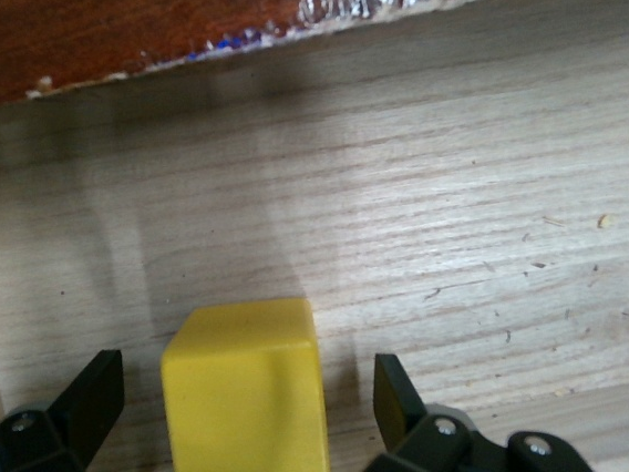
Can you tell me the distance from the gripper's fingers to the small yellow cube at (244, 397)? The small yellow cube at (244, 397) is 0.034 meters away.
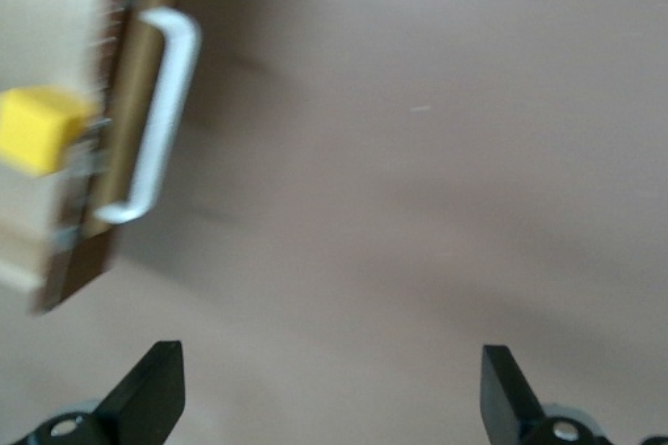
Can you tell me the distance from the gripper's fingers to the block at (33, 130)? The block at (33, 130) is 0.323 meters away.
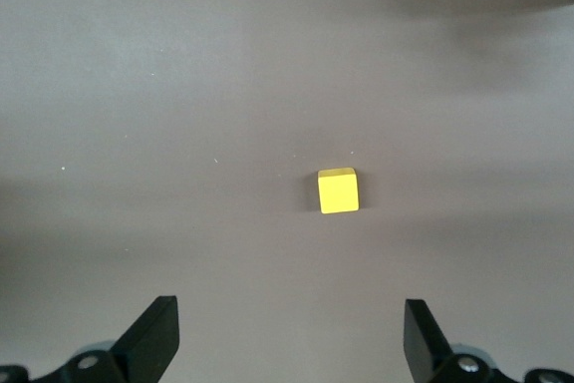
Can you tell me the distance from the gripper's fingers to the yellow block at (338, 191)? The yellow block at (338, 191) is 0.342 meters away.
